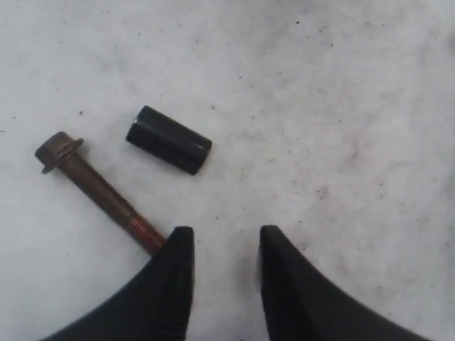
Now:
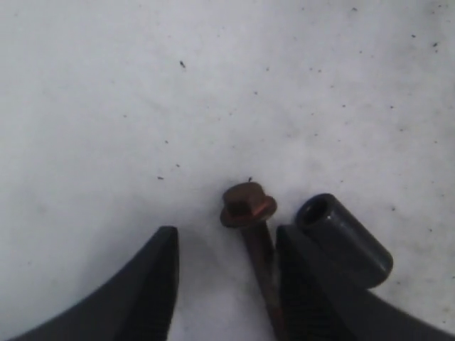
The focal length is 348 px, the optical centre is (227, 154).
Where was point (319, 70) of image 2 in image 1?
[109, 11]
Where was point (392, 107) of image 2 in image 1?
[180, 25]
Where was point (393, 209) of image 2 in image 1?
[213, 107]
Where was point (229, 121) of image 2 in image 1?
[47, 69]
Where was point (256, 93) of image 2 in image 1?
[62, 41]
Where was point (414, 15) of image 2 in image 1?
out of view
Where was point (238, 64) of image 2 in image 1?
[39, 22]
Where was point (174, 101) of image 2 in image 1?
out of view
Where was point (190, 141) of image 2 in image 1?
[19, 93]
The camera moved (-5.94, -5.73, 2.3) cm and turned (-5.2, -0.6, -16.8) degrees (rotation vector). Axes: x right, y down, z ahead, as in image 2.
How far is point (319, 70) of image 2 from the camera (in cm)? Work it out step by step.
Same point in image 1: (109, 11)
Lens distortion: small
Without the rotation = (109, 11) rotated by (5.2, 0.6, 16.8) degrees = (161, -56)
Parallax in x = 161 - 319 = -158 px
Pixels from centre = 161 - 227 = -66 px
Depth = (focal length * move right - pixels from centre * move ahead) / parallax = (348 * (-5.94) - (-66) * 2.3) / (-158) = (-2067.12 - (-151.8)) / (-158) = -1915.32 / (-158) = 12.1 cm
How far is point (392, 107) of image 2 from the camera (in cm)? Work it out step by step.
Same point in image 1: (180, 25)
Lens distortion: small
Without the rotation = (180, 25) rotated by (5.2, 0.6, 16.8) degrees = (227, -20)
Parallax in x = 227 - 392 = -165 px
Pixels from centre = 227 - 227 = 0 px
Depth = (focal length * move right - pixels from centre * move ahead) / parallax = (348 * (-5.94) - 0 * 2.3) / (-165) = (-2067.12 - 0) / (-165) = -2067.12 / (-165) = 12.5 cm
